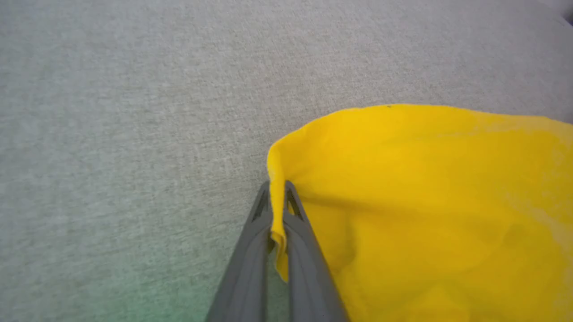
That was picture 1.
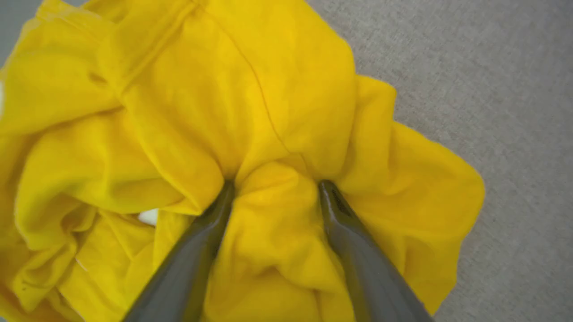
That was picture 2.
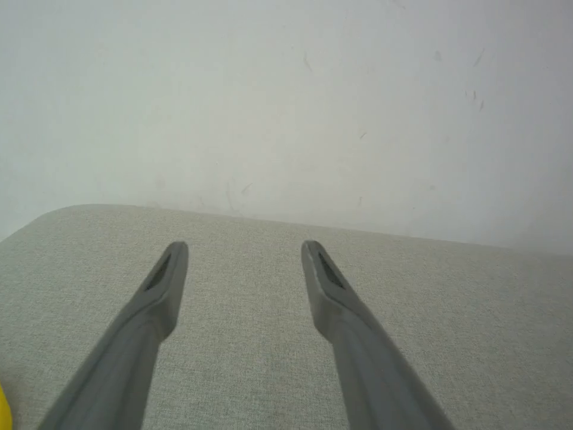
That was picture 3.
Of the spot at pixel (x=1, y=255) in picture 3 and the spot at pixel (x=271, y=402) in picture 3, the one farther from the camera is the spot at pixel (x=1, y=255) in picture 3.
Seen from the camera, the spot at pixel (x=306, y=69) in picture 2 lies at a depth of 3.0 inches.
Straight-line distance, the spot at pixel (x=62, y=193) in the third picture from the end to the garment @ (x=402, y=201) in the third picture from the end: 6.1 inches.
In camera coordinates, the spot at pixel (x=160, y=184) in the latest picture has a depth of 23.6 inches.
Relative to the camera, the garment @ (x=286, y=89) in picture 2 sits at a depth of 3.1 inches.
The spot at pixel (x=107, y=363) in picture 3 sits 2.2 inches from the camera.
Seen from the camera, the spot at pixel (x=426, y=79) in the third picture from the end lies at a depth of 6.2 inches.
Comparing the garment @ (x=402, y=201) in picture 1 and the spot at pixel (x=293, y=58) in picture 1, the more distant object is the spot at pixel (x=293, y=58) in picture 1.
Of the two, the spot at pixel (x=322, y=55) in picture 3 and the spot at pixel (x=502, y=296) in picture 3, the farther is the spot at pixel (x=322, y=55) in picture 3.
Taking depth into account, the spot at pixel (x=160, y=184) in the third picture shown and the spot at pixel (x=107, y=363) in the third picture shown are 23.6 inches apart.
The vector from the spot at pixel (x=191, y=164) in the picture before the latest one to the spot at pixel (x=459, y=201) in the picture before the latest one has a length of 4.2 inches.
